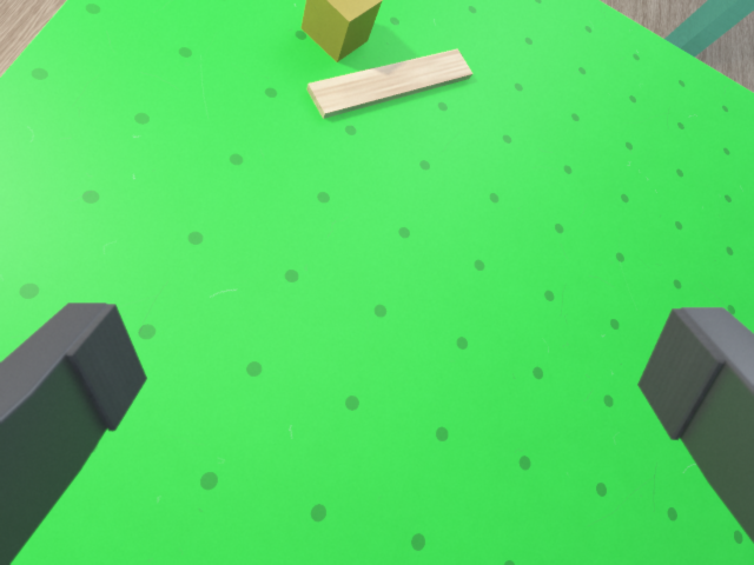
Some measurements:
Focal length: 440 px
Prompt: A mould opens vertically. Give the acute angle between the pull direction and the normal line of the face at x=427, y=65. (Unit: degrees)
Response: 0 deg

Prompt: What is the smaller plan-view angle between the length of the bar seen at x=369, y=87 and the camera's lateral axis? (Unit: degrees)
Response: 30 deg

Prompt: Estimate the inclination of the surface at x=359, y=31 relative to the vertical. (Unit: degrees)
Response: 0 deg

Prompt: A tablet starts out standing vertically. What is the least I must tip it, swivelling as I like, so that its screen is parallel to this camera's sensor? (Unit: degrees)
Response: 65 deg

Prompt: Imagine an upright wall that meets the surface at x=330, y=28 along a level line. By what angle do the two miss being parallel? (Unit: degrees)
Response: 0 deg

